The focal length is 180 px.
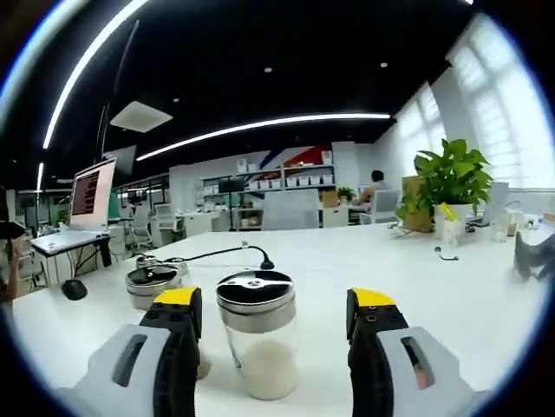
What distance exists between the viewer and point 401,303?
0.703 feet

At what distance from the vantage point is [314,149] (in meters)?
5.048

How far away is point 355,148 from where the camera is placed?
15.427 feet

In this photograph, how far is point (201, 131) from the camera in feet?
12.826

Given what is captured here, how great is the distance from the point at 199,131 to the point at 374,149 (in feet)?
15.554

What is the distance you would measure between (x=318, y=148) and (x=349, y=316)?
5378 millimetres

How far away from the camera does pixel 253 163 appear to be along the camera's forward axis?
5.446 metres

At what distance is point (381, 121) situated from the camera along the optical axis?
3736mm

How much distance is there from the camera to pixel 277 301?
9.6 cm

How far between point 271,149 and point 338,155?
6.529ft

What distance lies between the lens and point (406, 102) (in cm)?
251.2

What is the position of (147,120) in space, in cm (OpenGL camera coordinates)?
(-226.2, 154.5, -237.8)

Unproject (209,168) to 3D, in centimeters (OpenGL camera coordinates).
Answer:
(-208.2, 121.7, -540.7)

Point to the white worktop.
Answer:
[486, 304]

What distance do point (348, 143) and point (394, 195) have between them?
3.211m

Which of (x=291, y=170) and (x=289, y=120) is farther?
(x=291, y=170)

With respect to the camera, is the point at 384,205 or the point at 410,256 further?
the point at 384,205

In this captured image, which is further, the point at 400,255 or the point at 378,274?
the point at 400,255
